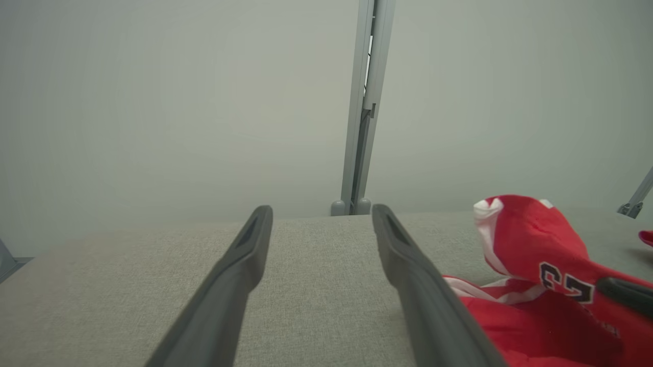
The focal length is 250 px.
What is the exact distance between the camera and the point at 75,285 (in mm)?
260

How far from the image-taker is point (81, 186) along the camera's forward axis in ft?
1.955

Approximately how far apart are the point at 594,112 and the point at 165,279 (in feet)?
3.496

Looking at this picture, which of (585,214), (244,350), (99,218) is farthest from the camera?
(99,218)

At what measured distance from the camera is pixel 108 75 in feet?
1.635

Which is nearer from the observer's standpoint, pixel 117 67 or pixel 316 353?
pixel 316 353

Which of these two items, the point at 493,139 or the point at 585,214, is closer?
the point at 585,214

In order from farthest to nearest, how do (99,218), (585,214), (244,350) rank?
1. (99,218)
2. (585,214)
3. (244,350)

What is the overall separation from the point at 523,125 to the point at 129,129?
3.263ft

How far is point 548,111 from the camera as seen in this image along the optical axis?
658 mm

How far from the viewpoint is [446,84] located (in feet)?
1.980

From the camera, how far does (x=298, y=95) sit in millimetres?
567

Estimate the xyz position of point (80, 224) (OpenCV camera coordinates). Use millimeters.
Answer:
(-662, 87, 641)

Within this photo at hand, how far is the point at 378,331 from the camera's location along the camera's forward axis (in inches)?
8.91

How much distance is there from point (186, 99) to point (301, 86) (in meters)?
0.254

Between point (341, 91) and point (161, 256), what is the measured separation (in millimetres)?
479

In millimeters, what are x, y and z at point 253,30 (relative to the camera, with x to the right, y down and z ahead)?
(-150, -330, 499)

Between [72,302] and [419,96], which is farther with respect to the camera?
[419,96]

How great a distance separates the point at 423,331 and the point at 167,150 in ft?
2.211

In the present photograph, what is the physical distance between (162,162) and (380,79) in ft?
1.835

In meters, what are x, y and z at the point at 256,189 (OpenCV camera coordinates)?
(-0.186, -0.009, 0.660)

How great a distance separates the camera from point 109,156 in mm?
574

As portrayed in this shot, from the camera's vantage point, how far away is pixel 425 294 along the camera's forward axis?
0.218 feet
